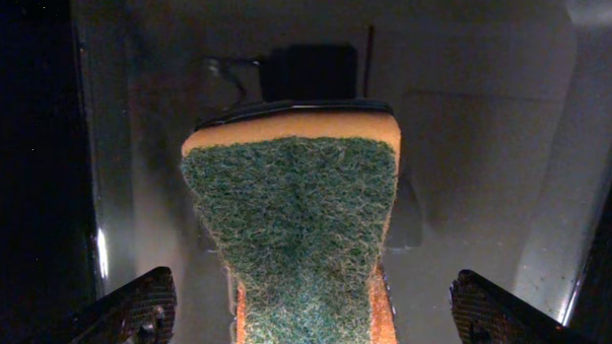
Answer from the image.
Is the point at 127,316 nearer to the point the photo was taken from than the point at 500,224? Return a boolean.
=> true
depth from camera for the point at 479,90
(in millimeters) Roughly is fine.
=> Somewhere near 98 mm.
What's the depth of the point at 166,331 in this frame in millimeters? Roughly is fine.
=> The point at 166,331 sits about 94 mm away.
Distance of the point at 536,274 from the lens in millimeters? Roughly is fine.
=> It's 115 mm away.
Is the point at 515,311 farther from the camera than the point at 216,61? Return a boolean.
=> false
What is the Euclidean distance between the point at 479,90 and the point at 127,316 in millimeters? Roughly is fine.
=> Straight line: 111 mm.
